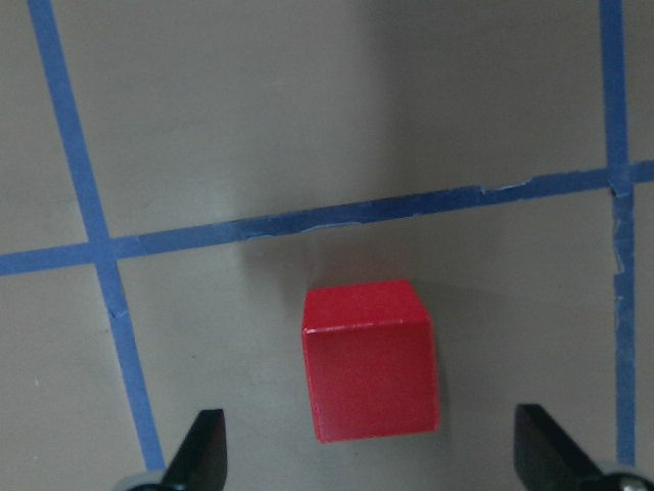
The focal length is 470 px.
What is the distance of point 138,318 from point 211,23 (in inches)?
5.32

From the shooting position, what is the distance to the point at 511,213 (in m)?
0.213

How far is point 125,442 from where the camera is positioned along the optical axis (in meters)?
0.237

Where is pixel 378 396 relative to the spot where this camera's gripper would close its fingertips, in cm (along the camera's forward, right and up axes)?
(1.7, 0.6, 0.2)

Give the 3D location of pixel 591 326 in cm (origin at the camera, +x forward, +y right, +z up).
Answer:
(22.5, 12.4, -3.8)

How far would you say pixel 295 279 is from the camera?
0.719 ft

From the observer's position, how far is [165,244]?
0.215m

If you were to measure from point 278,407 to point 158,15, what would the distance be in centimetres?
18.4

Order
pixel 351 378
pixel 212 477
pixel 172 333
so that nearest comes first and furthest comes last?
pixel 212 477
pixel 351 378
pixel 172 333

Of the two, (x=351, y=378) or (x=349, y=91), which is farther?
(x=349, y=91)

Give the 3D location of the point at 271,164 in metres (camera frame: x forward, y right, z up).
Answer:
(0.207, -0.026, 0.036)

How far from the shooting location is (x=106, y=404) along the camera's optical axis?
0.232 m

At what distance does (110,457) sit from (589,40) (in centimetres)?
29.5

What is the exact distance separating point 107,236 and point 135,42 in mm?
84

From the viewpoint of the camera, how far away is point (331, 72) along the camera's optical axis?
20.0 cm

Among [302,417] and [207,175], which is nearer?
[207,175]

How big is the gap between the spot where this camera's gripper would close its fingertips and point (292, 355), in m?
0.074

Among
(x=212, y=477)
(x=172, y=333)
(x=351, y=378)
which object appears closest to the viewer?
(x=212, y=477)

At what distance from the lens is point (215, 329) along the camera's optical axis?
224 mm

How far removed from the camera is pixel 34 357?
0.226 meters

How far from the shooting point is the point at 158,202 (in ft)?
0.691

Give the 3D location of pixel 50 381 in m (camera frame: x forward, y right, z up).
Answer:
(0.229, -0.135, -0.065)

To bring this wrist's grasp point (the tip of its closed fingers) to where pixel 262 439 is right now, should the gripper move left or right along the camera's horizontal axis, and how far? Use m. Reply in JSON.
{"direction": "left", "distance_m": 0.046}

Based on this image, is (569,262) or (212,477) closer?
(212,477)

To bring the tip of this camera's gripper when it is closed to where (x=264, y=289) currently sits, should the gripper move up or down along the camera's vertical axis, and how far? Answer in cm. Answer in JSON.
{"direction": "up", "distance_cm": 3.8}

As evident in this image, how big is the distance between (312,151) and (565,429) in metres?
0.186

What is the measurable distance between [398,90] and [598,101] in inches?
3.41
